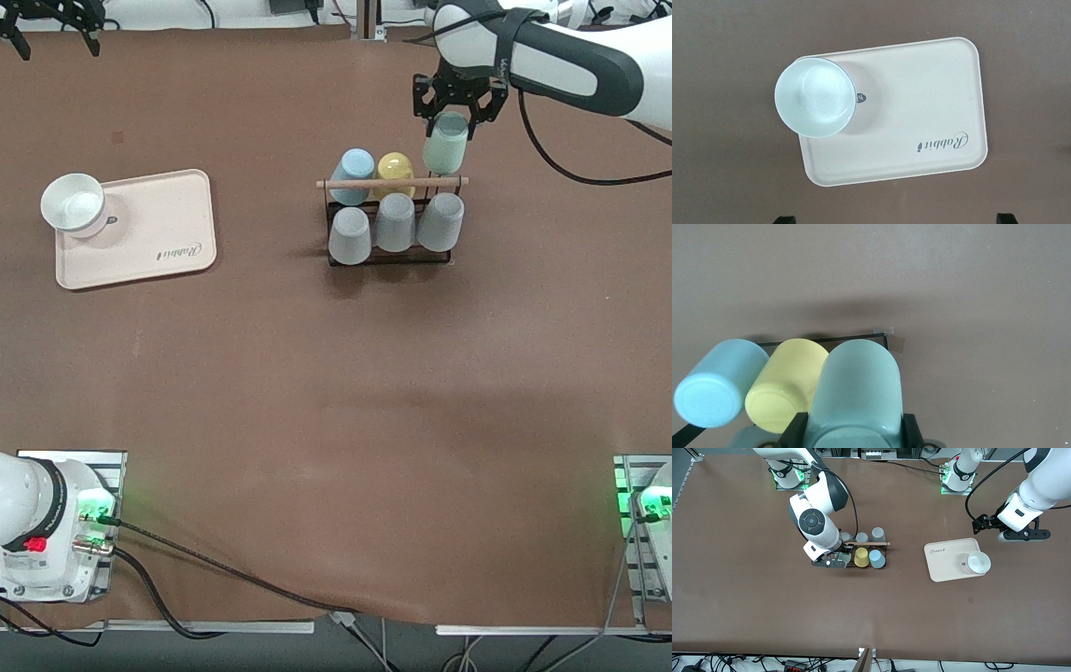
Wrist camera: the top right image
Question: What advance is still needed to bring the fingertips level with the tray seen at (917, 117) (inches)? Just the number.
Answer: 15.6

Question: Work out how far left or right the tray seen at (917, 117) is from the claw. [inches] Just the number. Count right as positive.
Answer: 0.2

